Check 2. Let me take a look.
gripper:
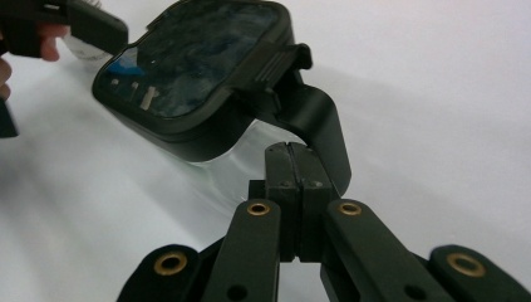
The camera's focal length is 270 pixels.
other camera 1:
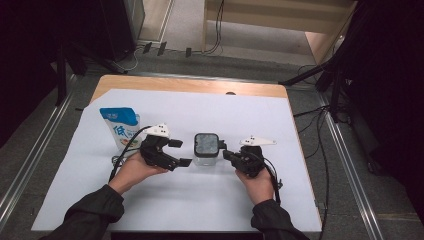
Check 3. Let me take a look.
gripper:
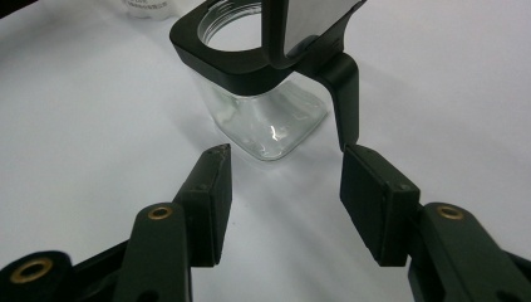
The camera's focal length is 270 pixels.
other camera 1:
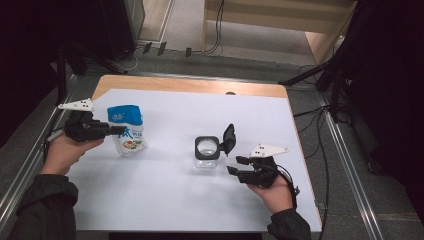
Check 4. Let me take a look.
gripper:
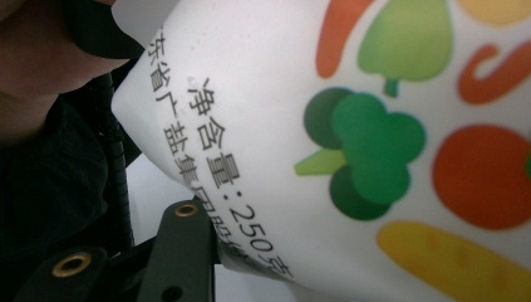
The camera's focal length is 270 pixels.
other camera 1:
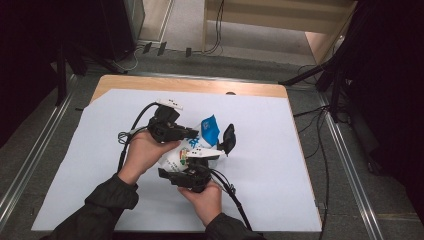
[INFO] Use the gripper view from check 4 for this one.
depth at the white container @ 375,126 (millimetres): 49
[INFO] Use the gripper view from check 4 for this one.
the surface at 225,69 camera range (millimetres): 62
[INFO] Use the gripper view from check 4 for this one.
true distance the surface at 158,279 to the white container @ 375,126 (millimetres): 59
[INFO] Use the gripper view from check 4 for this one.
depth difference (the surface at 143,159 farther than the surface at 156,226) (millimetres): 116
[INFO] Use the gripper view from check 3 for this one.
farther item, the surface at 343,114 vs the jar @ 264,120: jar @ 264,120
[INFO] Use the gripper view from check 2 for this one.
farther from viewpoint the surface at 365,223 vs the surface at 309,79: surface at 309,79
